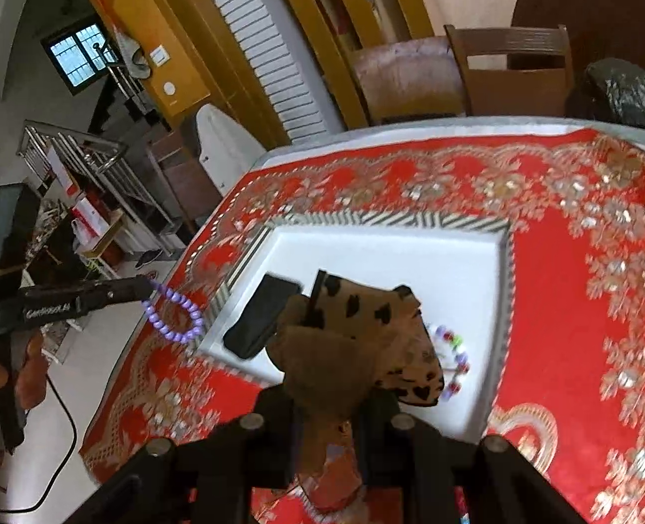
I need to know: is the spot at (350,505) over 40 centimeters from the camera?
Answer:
Nope.
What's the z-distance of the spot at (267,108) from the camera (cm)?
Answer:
116.4 centimeters.
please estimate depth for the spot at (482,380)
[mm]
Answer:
217 millimeters.
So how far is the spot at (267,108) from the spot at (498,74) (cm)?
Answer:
89.9 centimeters.
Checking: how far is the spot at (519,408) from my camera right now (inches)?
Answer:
7.4 inches.
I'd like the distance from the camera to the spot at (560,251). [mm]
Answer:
262 millimeters.
